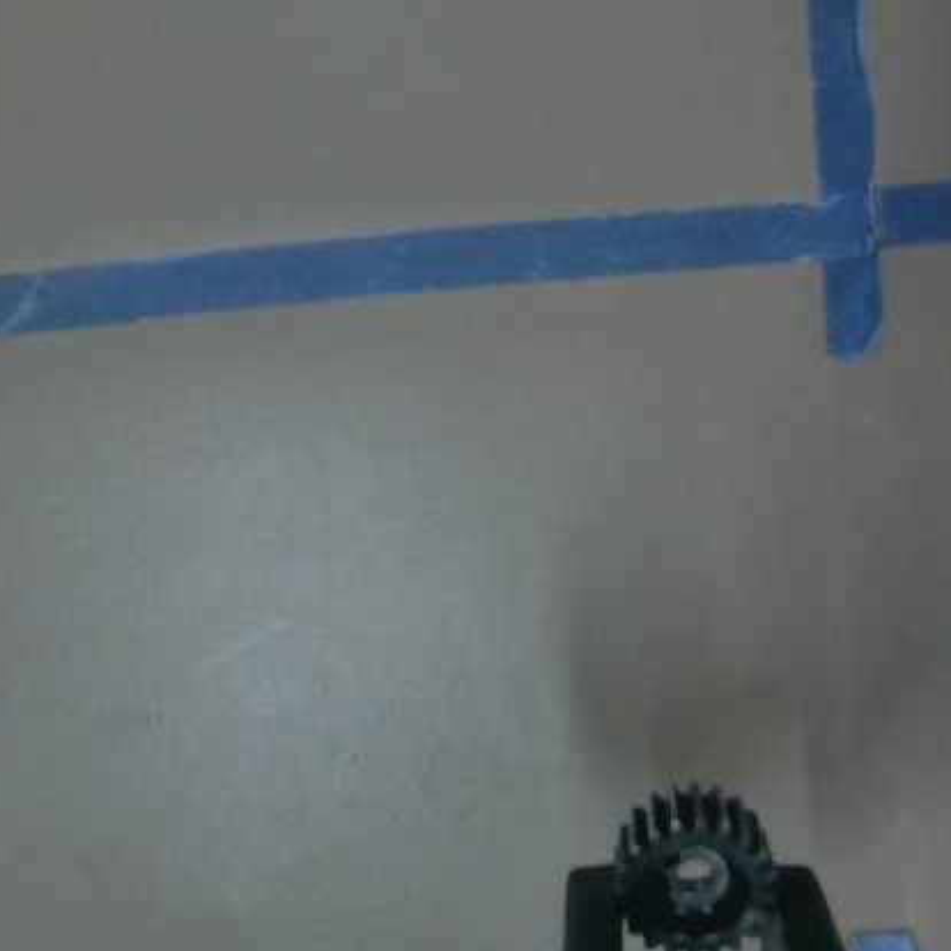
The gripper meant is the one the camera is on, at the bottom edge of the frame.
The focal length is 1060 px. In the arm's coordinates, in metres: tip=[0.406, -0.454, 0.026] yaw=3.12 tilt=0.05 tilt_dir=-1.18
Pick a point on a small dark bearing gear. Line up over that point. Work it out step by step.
Small dark bearing gear: pixel (694, 867)
Spot straight below the gripper: (692, 943)
Offset right in the picture ~ 0.001 m
Offset up in the picture ~ 0.013 m
Picture right, in the arm's axes = (cos(yaw), sin(yaw)) = (cos(3.12), sin(3.12)) = (-1.000, 0.022)
Picture up, in the arm's axes = (-sin(yaw), cos(yaw)) = (-0.022, -1.000)
Move = offset right * picture right + offset up * picture up = 0.001 * (-1.000, 0.022) + 0.013 * (-0.022, -1.000) = (-0.001, -0.013) m
Target = tip + move = (0.406, -0.454) + (-0.001, -0.013) = (0.405, -0.467) m
Distance to move = sqrt((-0.001)**2 + (-0.013)**2) = 0.013 m
Lined up already (within 0.02 m)? 0.013 < 0.02, so yes
